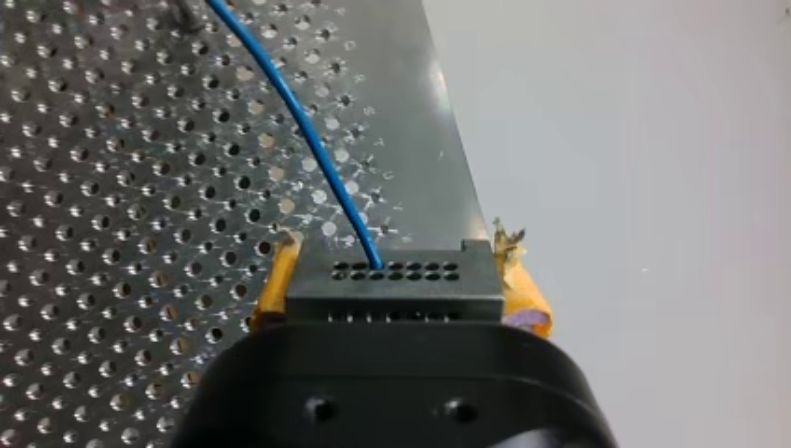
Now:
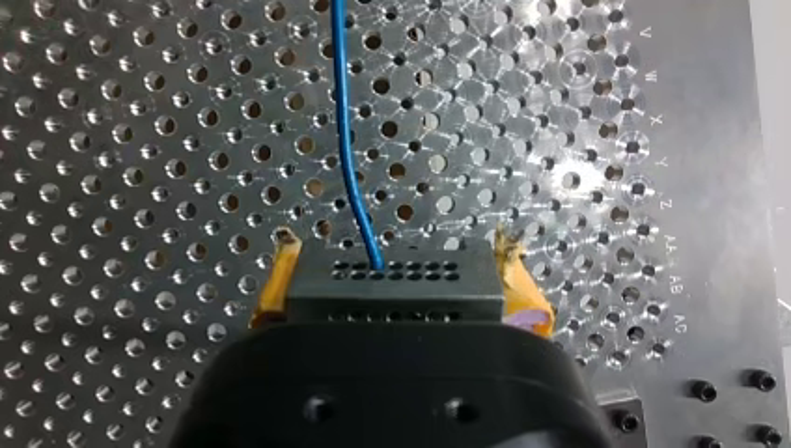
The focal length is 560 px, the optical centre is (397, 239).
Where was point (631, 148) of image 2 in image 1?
hidden
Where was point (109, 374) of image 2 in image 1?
out of view
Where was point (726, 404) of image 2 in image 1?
out of view
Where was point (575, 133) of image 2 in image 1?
hidden
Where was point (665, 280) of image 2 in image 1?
hidden
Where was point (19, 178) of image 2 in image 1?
out of view
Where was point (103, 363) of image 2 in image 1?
out of view
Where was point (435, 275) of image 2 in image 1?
on the gripper
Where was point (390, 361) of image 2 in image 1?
on the gripper
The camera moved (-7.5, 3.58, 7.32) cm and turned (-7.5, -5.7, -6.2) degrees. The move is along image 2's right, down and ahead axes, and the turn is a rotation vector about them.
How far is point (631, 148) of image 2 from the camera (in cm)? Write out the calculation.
In image 1: hidden, so can't triangulate
Depth ≈ 27.9 cm
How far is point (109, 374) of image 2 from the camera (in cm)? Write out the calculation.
In image 1: out of view, so can't triangulate
Depth ≈ 28.3 cm
